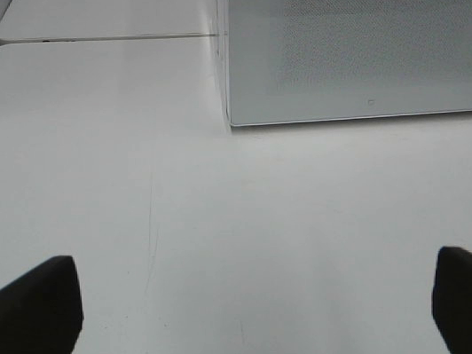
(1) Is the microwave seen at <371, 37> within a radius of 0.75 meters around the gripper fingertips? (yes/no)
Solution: Yes
